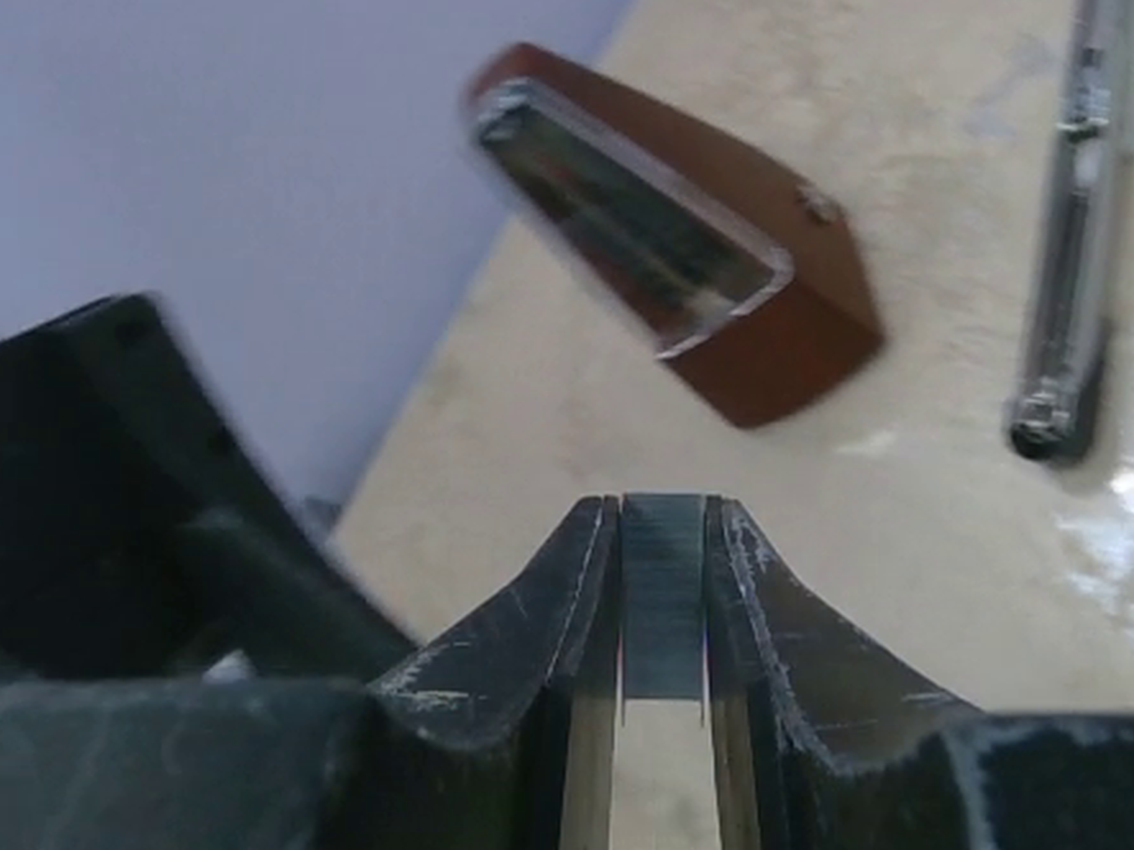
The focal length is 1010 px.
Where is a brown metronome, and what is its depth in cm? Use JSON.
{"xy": [723, 252], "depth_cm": 42.8}
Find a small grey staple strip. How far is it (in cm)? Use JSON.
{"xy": [661, 523], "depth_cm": 14.7}
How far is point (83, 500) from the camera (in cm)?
22.2
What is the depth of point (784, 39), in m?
0.599
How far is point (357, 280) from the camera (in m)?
0.727
